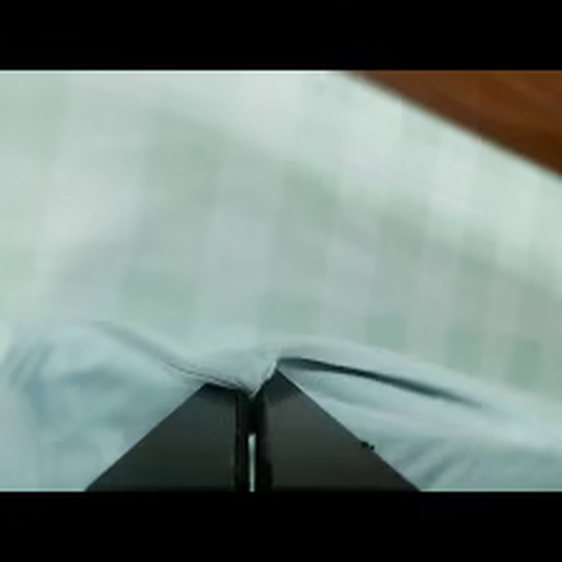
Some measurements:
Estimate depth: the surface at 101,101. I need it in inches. 10 in
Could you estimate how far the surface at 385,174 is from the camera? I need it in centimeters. 36 cm
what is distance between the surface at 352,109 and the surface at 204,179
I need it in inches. 4 in
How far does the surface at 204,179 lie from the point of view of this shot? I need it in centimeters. 29 cm
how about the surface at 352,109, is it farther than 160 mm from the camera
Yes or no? yes
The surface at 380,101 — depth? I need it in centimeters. 35 cm
